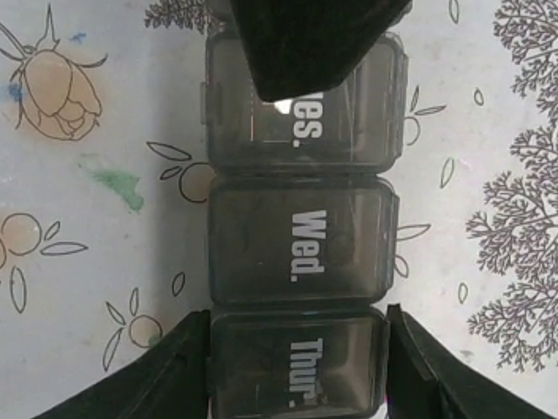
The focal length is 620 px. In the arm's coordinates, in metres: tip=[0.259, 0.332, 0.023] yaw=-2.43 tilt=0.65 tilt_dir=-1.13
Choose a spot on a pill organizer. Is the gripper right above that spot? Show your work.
Pill organizer: at (282, 366)
Going straight down, the gripper lands at: (299, 325)
Gap right in the image: about -0.008 m
Gap up in the image: about -0.003 m
Image right, in the arm's axes = (cos(yaw), sin(yaw)) = (cos(-2.43), sin(-2.43)) = (-0.757, -0.653)
Image up, in the arm's axes = (-sin(yaw), cos(yaw)) = (0.653, -0.757)
Move = gap right * image right + gap up * image up = -0.008 * (-0.757, -0.653) + (-0.003) * (0.653, -0.757) = (0.004, 0.007) m
Goal = tip + move = (0.259, 0.332) + (0.004, 0.007) = (0.263, 0.339) m
Distance to move = sqrt(0.004^2 + 0.007^2) = 0.008 m
Lined up (within 0.02 m)? 0.008 < 0.02, so yes
